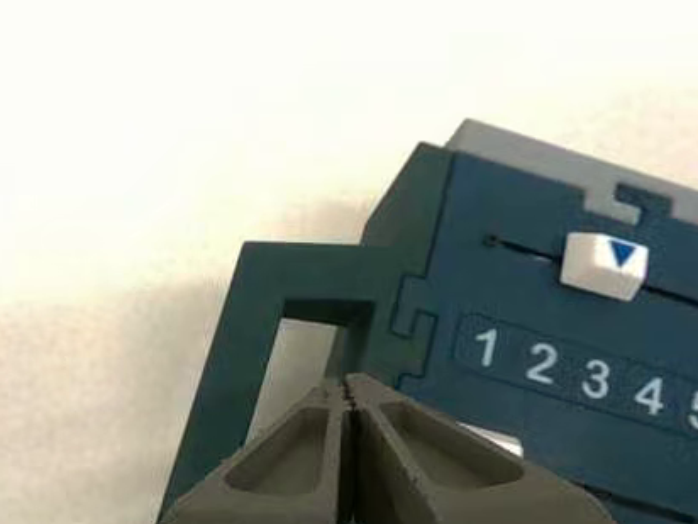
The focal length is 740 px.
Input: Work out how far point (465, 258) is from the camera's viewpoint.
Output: Approximately 0.194 m.
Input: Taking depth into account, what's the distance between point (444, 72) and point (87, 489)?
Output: Approximately 0.211 m.
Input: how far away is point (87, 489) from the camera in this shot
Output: Approximately 0.244 m.
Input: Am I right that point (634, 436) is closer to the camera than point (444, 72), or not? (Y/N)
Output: Y.
